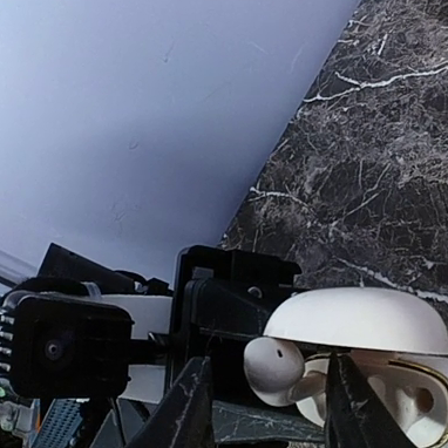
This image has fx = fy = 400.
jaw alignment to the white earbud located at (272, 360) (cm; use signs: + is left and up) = [-0.1, +0.6]
